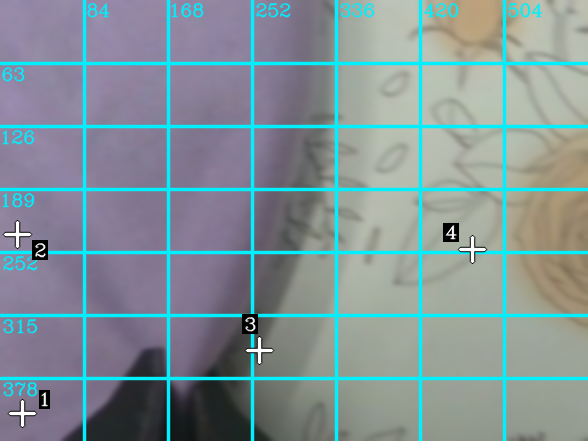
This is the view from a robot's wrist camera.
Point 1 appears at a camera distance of 15 cm.
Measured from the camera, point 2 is 14 cm away.
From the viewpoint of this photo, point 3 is 15 cm away.
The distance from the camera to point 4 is 15 cm.
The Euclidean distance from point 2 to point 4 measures 10 cm.
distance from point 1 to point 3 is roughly 6 cm
